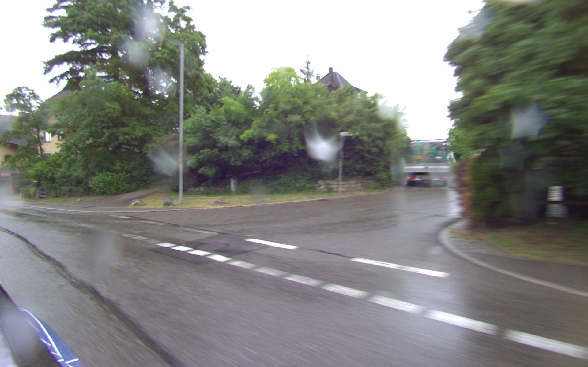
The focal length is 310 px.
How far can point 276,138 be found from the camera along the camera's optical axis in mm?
15872

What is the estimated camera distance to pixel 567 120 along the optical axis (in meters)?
4.16

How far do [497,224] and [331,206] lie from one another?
632cm

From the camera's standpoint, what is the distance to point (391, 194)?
572 inches

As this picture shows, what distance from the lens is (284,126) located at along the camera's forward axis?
17.0m

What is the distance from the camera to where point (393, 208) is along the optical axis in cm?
1142

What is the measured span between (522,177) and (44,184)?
117 ft

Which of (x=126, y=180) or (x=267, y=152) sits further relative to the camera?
(x=126, y=180)

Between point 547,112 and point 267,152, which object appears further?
point 267,152

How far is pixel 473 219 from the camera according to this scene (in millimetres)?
7783

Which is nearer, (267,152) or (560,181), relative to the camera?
(560,181)

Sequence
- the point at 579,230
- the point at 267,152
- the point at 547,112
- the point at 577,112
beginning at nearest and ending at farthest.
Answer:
the point at 577,112
the point at 547,112
the point at 579,230
the point at 267,152

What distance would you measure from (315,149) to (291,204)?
205 inches

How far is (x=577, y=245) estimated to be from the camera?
5.51 m

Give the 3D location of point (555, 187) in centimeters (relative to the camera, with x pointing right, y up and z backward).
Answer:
(486, -9, -558)

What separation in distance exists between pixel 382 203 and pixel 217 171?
9992 mm

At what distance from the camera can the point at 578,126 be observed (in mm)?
4263

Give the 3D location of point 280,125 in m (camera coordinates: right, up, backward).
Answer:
(-0.51, 3.15, -17.37)

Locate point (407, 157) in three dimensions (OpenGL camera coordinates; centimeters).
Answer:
(646, 132, -1669)

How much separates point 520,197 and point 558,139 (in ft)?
6.81

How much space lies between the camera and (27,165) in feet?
93.4

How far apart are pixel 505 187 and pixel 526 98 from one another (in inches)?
101

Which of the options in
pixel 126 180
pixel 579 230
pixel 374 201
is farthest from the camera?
pixel 126 180
